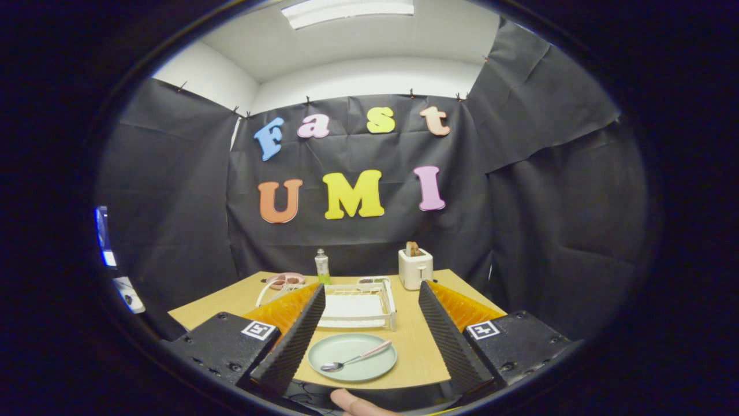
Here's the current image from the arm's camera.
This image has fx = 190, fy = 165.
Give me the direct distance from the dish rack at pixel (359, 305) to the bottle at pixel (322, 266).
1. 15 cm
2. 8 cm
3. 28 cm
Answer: 3.
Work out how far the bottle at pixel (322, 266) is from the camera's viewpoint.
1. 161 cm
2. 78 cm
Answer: 2.
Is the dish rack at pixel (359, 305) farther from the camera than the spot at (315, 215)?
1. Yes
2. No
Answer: 2.
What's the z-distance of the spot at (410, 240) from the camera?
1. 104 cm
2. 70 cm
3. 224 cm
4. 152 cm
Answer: 1.
